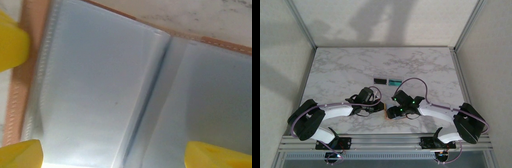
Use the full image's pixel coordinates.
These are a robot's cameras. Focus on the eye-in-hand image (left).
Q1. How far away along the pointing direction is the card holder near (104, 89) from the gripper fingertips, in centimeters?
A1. 1.5 cm

